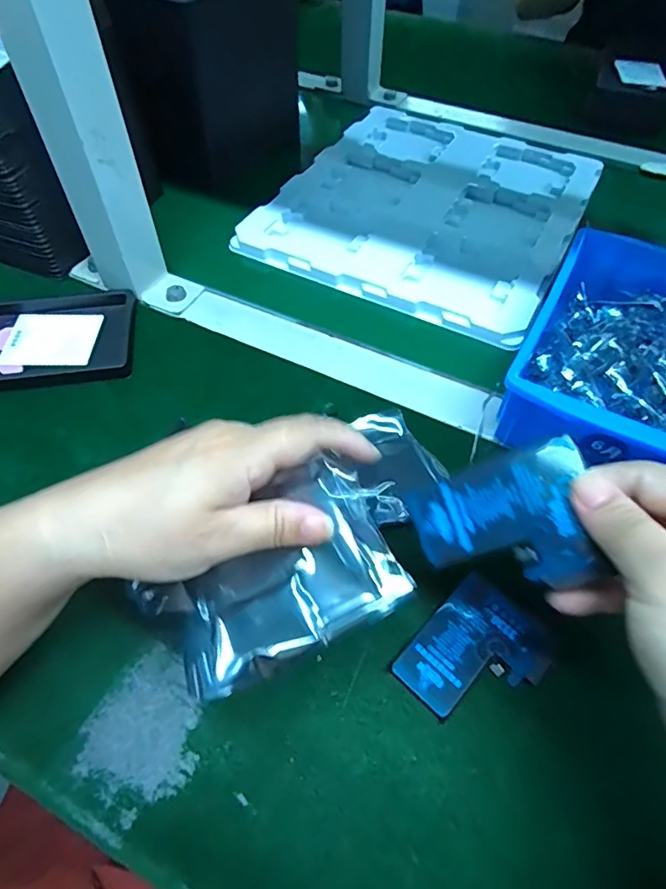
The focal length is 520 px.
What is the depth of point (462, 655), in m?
0.275
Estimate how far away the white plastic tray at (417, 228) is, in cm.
53.4
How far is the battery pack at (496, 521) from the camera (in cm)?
22.4
